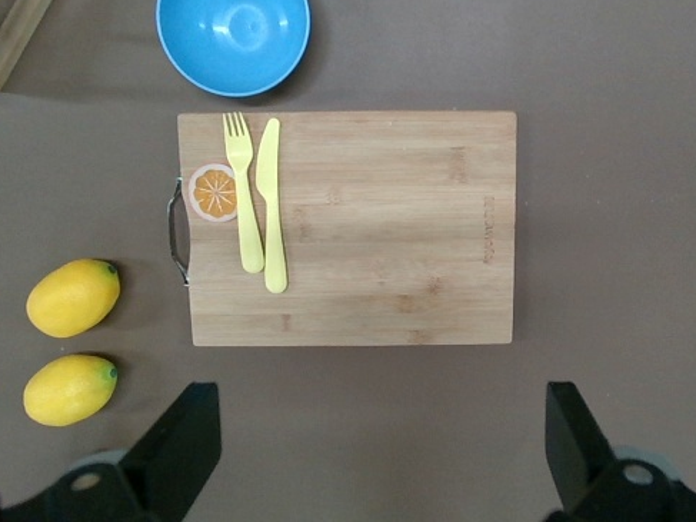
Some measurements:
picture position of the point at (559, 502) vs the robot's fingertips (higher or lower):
lower
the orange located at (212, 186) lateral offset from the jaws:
left by 194 mm
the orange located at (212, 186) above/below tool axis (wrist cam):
up by 27 mm
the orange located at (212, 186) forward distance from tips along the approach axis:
382 mm
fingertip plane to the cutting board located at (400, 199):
388 mm
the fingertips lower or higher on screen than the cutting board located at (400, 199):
lower
